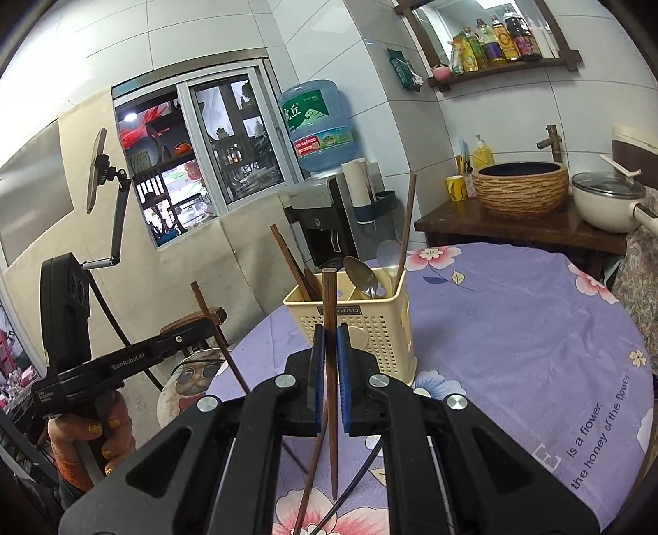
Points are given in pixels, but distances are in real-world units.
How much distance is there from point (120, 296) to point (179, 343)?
38.17 inches

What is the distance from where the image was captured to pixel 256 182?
113.7 centimetres

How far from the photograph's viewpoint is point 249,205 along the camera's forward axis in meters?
1.068

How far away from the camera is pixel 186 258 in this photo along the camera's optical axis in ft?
3.073

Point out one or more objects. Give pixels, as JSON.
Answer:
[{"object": "holder", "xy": [354, 329]}]

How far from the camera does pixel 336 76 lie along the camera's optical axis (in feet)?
2.937

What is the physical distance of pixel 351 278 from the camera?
1.048ft

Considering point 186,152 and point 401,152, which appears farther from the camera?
point 186,152

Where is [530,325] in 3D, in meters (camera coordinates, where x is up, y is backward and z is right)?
(-0.092, -0.290, 0.311)

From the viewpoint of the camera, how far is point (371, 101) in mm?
846

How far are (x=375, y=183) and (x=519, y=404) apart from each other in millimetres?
952

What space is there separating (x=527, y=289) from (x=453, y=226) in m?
0.469

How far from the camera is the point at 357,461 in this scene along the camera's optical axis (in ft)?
0.736

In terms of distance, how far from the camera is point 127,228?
2.548ft

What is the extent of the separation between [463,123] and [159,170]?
1451mm

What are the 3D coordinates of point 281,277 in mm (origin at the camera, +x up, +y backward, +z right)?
(-59, -1199, -223)

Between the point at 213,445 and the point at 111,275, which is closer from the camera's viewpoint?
the point at 213,445

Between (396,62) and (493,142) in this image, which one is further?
(493,142)
